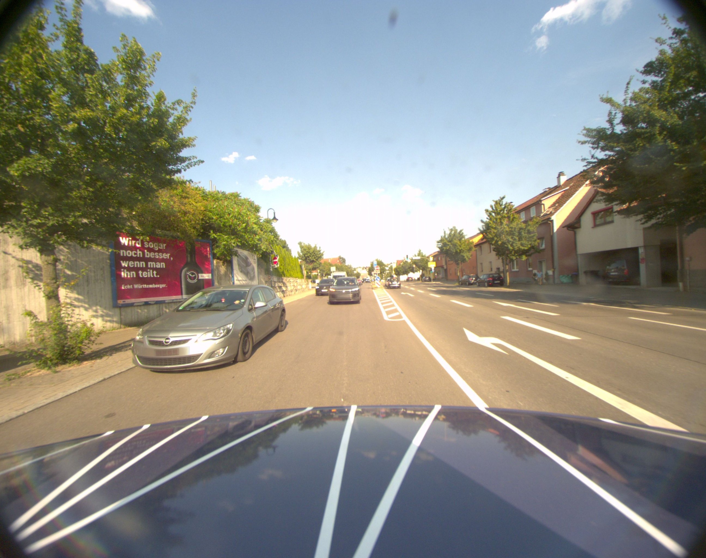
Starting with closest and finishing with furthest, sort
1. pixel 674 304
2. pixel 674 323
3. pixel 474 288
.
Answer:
pixel 674 323 < pixel 674 304 < pixel 474 288

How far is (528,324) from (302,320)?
811cm

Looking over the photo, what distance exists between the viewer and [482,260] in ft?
125

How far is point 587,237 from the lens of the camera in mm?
18118

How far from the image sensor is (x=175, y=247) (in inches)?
410

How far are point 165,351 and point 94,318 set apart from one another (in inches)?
276

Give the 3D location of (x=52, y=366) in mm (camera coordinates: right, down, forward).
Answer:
(-5354, 1499, 4396)

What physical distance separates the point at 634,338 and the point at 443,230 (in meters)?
34.1

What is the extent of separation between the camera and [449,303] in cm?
1478

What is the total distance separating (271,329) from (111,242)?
4.63 meters

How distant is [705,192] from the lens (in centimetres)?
811

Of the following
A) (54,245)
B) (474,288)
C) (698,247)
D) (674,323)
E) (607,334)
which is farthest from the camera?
(474,288)

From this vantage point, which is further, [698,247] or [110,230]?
[698,247]

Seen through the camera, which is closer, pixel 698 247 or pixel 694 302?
pixel 694 302

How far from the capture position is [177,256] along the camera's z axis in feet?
34.5

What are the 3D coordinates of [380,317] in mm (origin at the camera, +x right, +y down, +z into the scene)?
(1123, 1519, 10449)

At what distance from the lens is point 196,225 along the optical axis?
1027cm

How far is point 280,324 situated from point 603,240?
71.3 feet

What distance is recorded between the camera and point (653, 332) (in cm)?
658

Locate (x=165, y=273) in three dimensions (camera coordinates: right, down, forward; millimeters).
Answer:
(-7631, -313, 10024)

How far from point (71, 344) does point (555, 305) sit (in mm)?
17451

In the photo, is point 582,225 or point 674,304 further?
point 582,225

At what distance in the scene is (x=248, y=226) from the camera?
11.8 metres
